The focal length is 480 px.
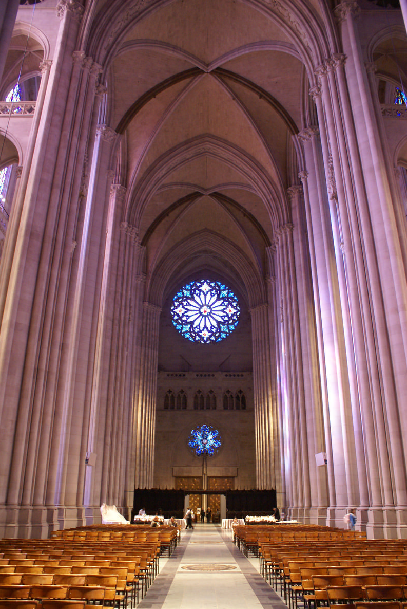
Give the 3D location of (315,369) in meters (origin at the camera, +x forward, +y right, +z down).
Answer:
(19.47, 4.57, 2.65)

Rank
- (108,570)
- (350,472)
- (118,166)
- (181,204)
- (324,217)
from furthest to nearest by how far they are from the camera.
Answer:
(181,204)
(118,166)
(324,217)
(350,472)
(108,570)

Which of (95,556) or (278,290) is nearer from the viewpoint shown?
(95,556)

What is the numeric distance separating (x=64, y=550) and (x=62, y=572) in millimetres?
1788

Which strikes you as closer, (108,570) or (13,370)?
(108,570)

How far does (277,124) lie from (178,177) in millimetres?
7315

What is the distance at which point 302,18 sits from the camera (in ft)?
51.3

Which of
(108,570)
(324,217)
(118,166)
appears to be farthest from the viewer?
(118,166)

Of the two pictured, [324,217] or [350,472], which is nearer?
[350,472]

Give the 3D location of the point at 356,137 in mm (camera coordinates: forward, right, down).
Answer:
(12855, 4124, -4470)

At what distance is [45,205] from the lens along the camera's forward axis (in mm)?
11813

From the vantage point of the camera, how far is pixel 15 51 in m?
15.7

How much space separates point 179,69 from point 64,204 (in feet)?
38.1

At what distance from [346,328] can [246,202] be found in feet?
60.2

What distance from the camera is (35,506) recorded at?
33.5ft

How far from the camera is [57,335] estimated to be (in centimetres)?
1159

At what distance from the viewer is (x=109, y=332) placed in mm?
19944

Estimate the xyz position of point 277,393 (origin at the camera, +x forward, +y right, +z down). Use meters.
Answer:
(26.77, 4.16, 4.96)

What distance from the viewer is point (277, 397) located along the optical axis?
88.2 ft

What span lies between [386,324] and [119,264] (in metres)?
13.8

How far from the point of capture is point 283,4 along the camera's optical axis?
1625 cm

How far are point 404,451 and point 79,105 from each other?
12145mm

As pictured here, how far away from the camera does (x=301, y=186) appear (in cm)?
2219
